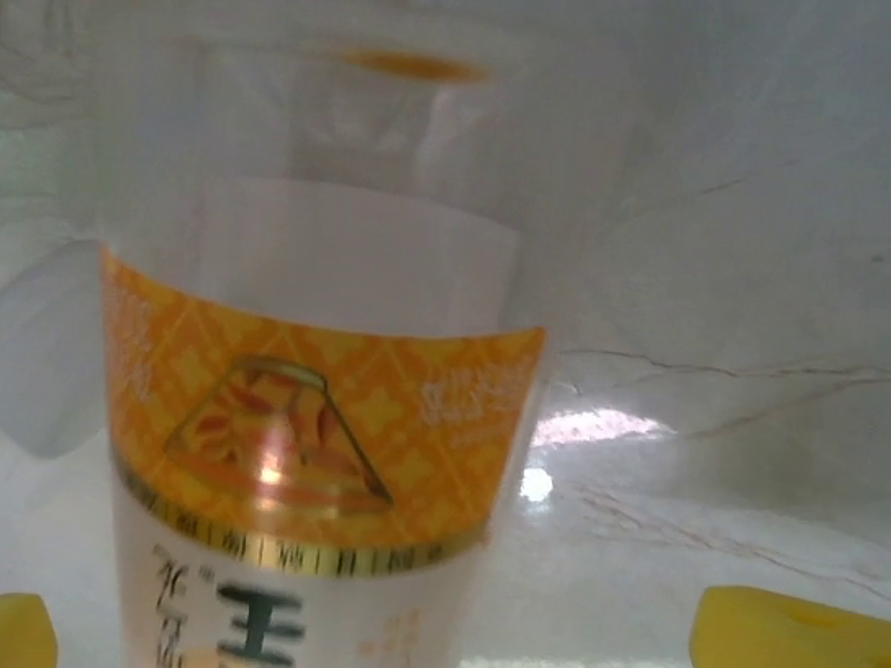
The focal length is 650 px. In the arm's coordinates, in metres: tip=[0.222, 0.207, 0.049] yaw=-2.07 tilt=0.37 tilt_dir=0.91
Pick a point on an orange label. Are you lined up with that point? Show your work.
Orange label: pixel (320, 429)
Going straight down, the gripper lands at: (369, 623)
Offset right in the picture ~ 0.003 m
Offset up in the picture ~ 0.041 m
Picture right, in the arm's axes = (cos(yaw), sin(yaw)) = (cos(-2.07), sin(-2.07)) = (-0.479, -0.878)
Picture up, in the arm's axes = (-sin(yaw), cos(yaw)) = (0.878, -0.479)
Move = offset right * picture right + offset up * picture up = 0.003 * (-0.479, -0.878) + 0.041 * (0.878, -0.479) = (0.035, -0.022) m
Goal = tip + move = (0.222, 0.207) + (0.035, -0.022) = (0.257, 0.185) m
Distance to move = sqrt(0.035**2 + (-0.022)**2) = 0.041 m
Lined up (within 0.02 m)? 0.041 >= 0.02, so no
